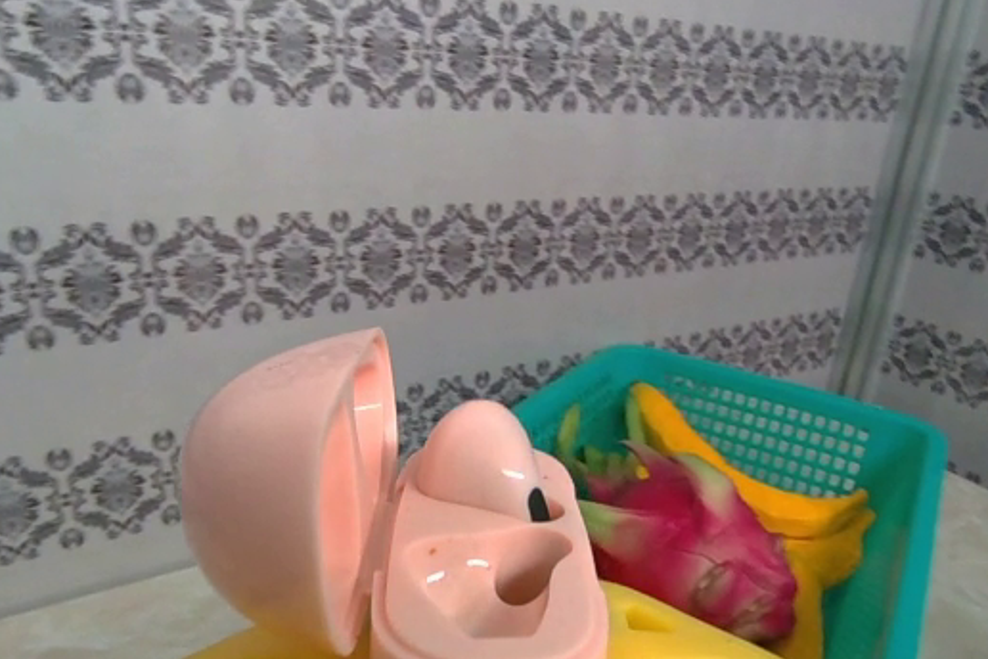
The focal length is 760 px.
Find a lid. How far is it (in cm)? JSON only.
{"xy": [290, 454], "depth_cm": 6.1}
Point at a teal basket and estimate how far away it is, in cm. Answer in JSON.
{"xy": [805, 439], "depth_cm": 59.5}
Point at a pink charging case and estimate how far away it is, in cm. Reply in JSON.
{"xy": [464, 550], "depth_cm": 7.7}
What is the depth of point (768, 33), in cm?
63.2
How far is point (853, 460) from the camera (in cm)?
57.7
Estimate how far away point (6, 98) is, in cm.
37.5
